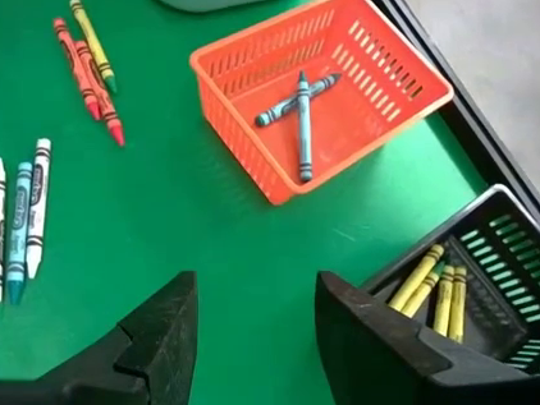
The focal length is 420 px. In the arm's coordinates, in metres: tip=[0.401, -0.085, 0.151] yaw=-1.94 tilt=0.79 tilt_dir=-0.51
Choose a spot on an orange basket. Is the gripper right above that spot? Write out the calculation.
Orange basket: pixel (346, 123)
Where the gripper would land: (209, 358)
Error right in the picture ≈ 0.104 m
Error up in the picture ≈ 0.178 m
Picture right, in the arm's axes = (cos(yaw), sin(yaw)) = (cos(-1.94), sin(-1.94)) = (-0.361, -0.933)
Picture up, in the arm's axes = (-sin(yaw), cos(yaw)) = (0.933, -0.361)
Move = error right × picture right + error up × picture up = 0.104 × (-0.361, -0.933) + 0.178 × (0.933, -0.361) = (0.129, -0.161) m
New position = tip + move = (0.401, -0.085) + (0.129, -0.161) = (0.530, -0.246) m
Distance to move = √(0.129² + (-0.161)²) = 0.206 m
Lined up (within 0.02 m)? 0.206 ≥ 0.02, so no
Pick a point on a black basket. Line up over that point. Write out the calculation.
Black basket: pixel (495, 298)
Where the gripper would land: (209, 358)
Error right in the picture ≈ 0.204 m
Error up in the picture ≈ 0.044 m
Picture right, in the arm's axes = (cos(yaw), sin(yaw)) = (cos(-1.94), sin(-1.94)) = (-0.361, -0.933)
Picture up, in the arm's axes = (-sin(yaw), cos(yaw)) = (0.933, -0.361)
Move = error right × picture right + error up × picture up = 0.204 × (-0.361, -0.933) + 0.044 × (0.933, -0.361) = (-0.033, -0.206) m
New position = tip + move = (0.401, -0.085) + (-0.033, -0.206) = (0.368, -0.291) m
Distance to move = √((-0.033)² + (-0.206)²) = 0.209 m
Lined up before moving (within 0.02 m)? 0.209 ≥ 0.02, so no
